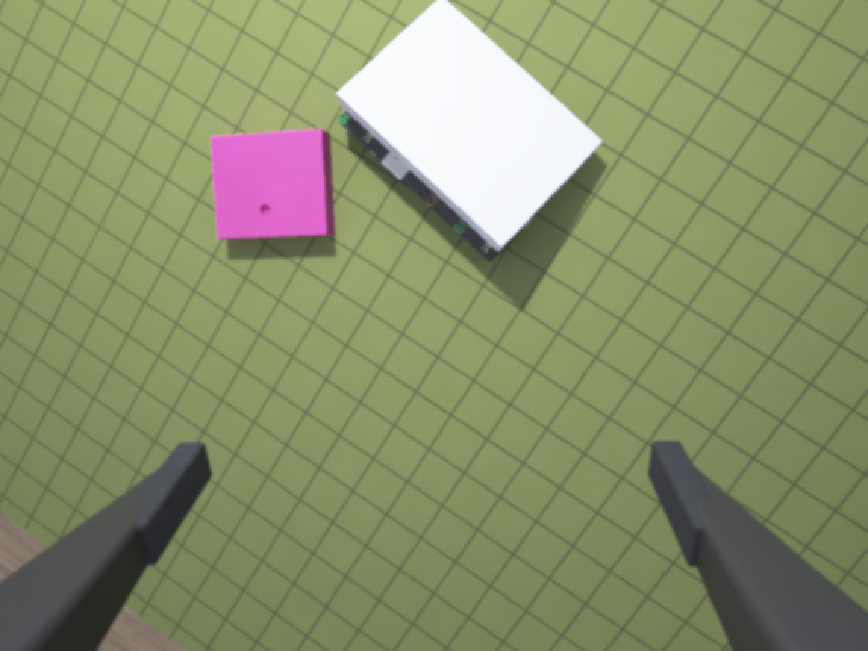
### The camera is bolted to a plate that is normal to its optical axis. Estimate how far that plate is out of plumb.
76 deg.

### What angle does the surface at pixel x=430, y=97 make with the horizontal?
18 deg.

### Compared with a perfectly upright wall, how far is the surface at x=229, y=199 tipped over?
90 deg.

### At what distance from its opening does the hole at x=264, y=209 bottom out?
0.4 centimeters.

